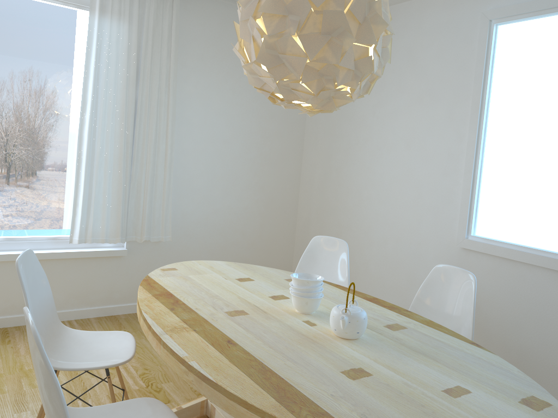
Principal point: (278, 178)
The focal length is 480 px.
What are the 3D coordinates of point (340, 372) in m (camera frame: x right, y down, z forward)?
(0.20, 0.63, 1.57)

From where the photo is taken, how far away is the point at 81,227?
3604mm

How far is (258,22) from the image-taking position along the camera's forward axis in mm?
1765

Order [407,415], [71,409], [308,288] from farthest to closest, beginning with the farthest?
[308,288] → [71,409] → [407,415]

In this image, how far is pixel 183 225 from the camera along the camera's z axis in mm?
4176

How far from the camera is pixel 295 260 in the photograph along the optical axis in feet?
15.9

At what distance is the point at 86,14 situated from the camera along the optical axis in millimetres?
3673

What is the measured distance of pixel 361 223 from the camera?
13.5 ft

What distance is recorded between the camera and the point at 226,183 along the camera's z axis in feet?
14.4

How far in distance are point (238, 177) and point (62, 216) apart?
4.95 feet

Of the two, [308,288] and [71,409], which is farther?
[308,288]

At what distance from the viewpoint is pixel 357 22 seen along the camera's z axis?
5.55ft

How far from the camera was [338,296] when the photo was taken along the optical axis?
2433mm

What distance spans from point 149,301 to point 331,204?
2.59 metres

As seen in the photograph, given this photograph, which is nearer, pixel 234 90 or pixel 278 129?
pixel 234 90

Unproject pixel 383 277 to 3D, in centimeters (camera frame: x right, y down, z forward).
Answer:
(84, 79, 387)

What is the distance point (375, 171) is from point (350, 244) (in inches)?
27.0

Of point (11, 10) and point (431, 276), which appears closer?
point (431, 276)

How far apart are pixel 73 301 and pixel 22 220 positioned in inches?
28.7

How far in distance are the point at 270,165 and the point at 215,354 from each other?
3087mm

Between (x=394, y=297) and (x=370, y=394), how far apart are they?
7.98ft

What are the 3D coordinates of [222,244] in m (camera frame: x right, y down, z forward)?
(-0.52, 0.60, 4.41)

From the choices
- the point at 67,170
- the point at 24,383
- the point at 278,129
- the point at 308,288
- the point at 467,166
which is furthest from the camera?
the point at 278,129
